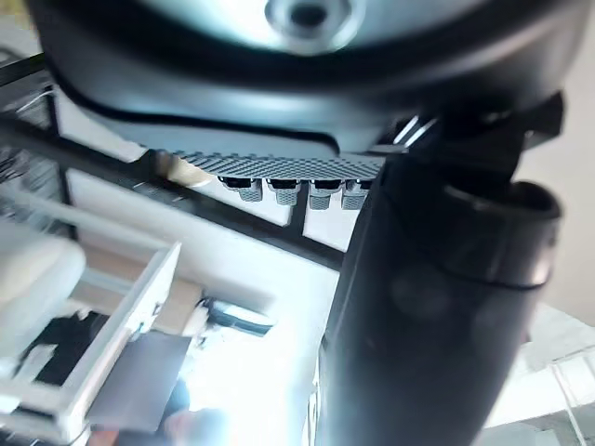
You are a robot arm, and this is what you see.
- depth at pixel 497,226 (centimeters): 4.4
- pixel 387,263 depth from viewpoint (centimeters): 5.4
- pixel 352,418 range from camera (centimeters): 6.0
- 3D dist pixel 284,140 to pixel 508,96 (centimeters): 4.1
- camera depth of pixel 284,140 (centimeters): 6.0
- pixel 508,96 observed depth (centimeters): 4.7
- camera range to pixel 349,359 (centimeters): 6.1
